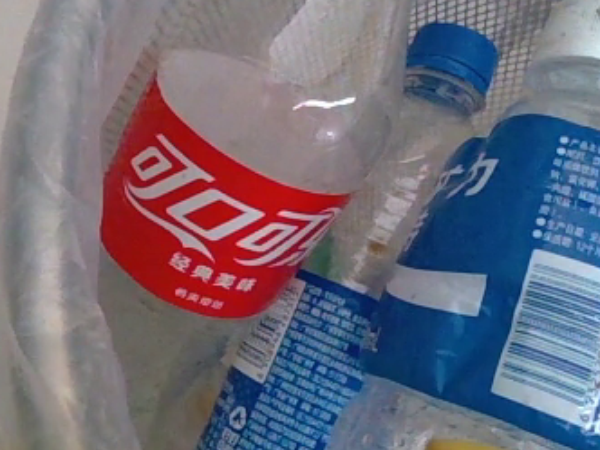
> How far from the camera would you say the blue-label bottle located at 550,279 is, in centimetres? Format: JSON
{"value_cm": 16.2}
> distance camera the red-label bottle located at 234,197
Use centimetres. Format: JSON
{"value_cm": 16.9}
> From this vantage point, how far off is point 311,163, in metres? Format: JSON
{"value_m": 0.173}
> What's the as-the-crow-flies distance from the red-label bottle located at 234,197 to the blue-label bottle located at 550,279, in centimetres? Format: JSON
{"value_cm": 7.3}
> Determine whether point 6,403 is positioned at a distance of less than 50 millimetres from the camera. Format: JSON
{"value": false}
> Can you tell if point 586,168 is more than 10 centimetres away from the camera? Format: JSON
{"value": true}
